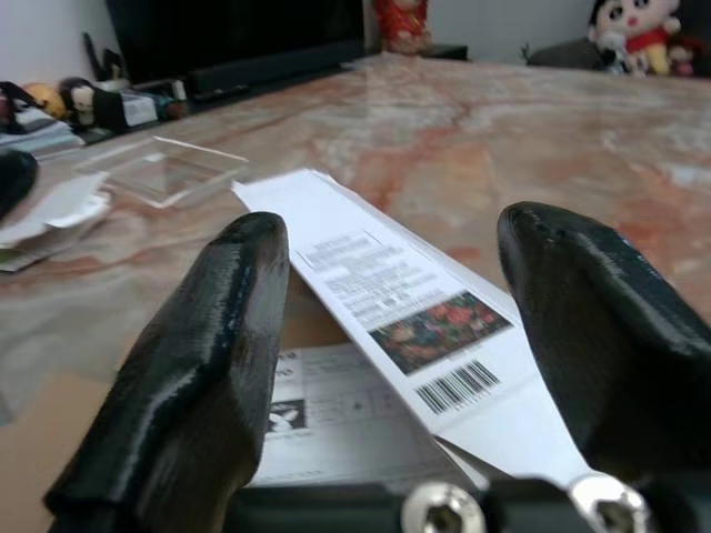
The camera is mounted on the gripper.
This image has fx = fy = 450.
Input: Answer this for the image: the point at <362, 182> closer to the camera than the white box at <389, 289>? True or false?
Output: false
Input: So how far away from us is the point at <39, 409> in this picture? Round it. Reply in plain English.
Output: That's 0.23 metres.
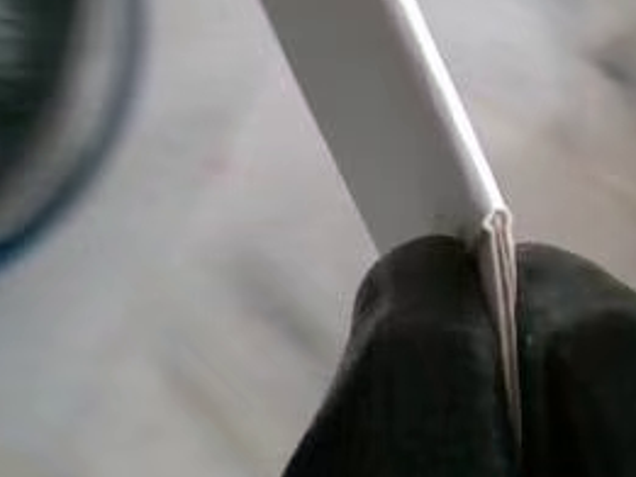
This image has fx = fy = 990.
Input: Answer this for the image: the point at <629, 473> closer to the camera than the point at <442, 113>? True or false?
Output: true
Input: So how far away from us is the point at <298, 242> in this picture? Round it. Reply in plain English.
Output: That's 0.70 metres.
